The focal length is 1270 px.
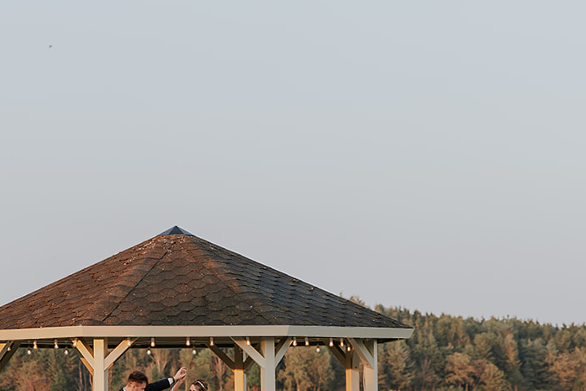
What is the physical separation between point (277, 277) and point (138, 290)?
2570 mm

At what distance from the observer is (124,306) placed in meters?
15.9

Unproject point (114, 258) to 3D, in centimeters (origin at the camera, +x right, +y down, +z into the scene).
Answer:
(-261, 92, 1842)

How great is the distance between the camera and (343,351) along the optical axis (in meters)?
17.9

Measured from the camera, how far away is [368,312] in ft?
57.4

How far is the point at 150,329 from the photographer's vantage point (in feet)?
50.3

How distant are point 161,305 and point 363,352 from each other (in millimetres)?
2886

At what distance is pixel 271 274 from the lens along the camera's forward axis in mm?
18254

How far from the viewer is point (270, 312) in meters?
16.0

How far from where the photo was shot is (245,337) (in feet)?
52.6

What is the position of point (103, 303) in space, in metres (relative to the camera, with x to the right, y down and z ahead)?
(-2.40, 1.38, 15.98)

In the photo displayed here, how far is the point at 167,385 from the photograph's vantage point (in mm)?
14640

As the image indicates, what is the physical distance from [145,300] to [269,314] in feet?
5.32

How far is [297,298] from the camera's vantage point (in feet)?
56.5

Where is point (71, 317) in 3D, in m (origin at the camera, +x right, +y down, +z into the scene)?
(-2.79, 1.53, 15.78)
